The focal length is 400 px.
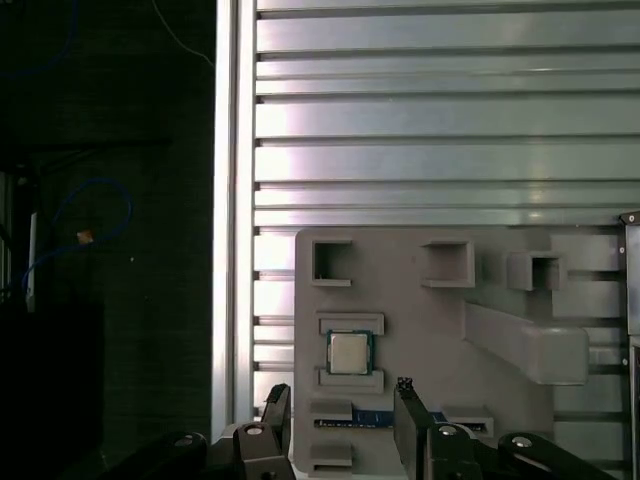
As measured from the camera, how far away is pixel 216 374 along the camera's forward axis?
35.0 cm

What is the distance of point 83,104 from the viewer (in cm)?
127.6

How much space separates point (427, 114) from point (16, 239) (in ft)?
4.12

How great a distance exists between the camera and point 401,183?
0.35 metres

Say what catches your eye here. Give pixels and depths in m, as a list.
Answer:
- cpu [346, 352]: 0.326 m

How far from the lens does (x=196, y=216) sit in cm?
124.0

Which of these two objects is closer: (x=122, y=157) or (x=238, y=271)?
(x=238, y=271)

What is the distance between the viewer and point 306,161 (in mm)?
357

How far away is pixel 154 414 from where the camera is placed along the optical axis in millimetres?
1219

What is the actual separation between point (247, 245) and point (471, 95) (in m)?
0.24

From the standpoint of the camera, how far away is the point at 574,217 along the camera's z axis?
13.47 inches

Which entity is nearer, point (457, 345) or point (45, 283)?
point (457, 345)

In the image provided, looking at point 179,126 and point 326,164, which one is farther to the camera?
point 179,126

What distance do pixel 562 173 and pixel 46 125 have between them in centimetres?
148.6

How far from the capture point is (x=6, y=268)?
44.67 inches

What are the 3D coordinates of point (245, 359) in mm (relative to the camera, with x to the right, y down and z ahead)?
(-67, 102, 351)

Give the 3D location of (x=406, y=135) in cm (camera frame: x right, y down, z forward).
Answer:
(7.7, -9.8, 35.3)

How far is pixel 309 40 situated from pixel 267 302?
243mm
